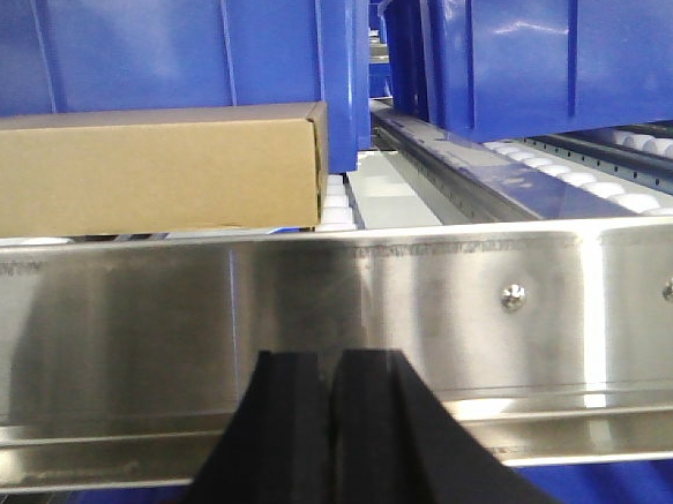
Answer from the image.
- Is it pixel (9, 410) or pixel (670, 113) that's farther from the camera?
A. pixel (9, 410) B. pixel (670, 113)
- B. pixel (670, 113)
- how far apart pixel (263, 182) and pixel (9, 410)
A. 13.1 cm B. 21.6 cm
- A. 13.1 cm
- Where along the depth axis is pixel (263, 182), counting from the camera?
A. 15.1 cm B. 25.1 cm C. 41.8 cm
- B. 25.1 cm
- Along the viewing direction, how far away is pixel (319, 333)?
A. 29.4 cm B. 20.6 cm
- B. 20.6 cm
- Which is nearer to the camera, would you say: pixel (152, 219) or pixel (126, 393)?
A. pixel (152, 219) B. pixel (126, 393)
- B. pixel (126, 393)
